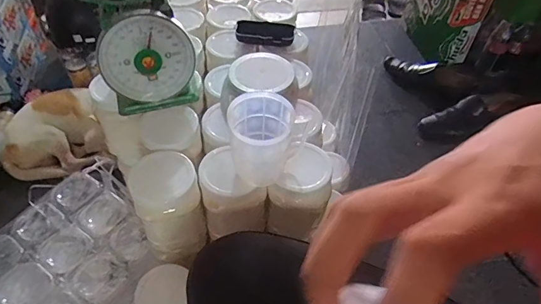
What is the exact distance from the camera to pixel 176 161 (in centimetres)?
56.3

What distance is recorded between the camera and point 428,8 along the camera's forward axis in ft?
4.599

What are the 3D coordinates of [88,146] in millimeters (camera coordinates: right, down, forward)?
(-497, -16, 1067)

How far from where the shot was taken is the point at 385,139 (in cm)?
116.9

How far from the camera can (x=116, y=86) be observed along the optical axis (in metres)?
0.591

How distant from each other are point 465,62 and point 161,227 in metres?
1.239

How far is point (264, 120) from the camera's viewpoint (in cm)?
54.2

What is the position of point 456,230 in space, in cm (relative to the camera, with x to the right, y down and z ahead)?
(6.4, 2.7, 13.9)

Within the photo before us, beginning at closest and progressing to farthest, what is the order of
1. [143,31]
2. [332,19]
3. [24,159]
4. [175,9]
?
[143,31] → [175,9] → [24,159] → [332,19]

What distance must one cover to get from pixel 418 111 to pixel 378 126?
6.24 inches

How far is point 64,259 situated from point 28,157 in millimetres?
392

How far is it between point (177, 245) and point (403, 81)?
1.010 m

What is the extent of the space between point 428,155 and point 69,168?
39.08 inches

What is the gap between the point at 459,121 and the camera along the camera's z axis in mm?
1175

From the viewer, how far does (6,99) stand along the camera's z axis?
1.171 m

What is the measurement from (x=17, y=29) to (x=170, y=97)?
913 mm

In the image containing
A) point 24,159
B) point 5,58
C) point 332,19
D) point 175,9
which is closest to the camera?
point 175,9

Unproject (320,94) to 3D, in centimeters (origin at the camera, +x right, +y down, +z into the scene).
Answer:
(12.7, -14.6, 102.9)

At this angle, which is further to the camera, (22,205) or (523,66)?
(523,66)

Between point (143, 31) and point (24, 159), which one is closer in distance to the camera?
point (143, 31)

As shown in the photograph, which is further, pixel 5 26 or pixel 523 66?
pixel 523 66

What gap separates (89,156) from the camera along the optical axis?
106.9 centimetres

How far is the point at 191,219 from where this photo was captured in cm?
56.9
